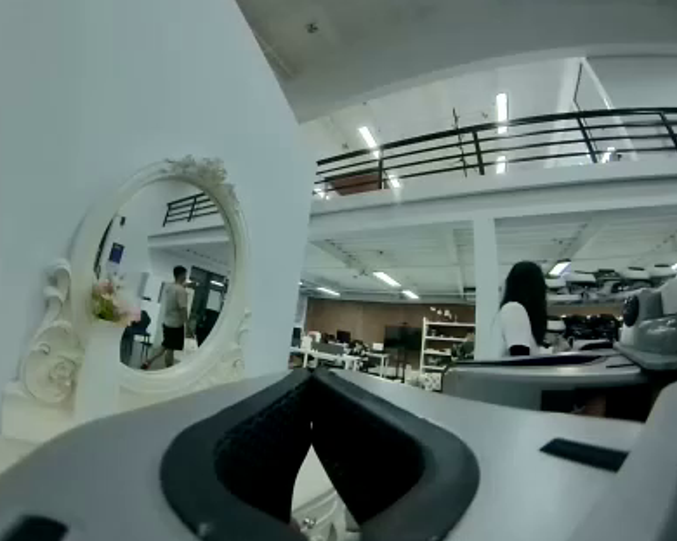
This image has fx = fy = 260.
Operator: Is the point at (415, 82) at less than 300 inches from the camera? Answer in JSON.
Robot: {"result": true}
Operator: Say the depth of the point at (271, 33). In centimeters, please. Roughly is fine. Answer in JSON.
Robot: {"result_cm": 326}
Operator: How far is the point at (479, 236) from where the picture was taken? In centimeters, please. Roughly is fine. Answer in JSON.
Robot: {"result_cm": 259}
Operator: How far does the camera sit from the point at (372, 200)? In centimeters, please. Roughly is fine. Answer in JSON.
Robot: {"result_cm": 311}
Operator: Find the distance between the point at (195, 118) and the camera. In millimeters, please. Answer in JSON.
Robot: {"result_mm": 649}
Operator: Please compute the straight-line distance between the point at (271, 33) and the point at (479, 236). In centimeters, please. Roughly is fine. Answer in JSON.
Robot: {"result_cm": 448}
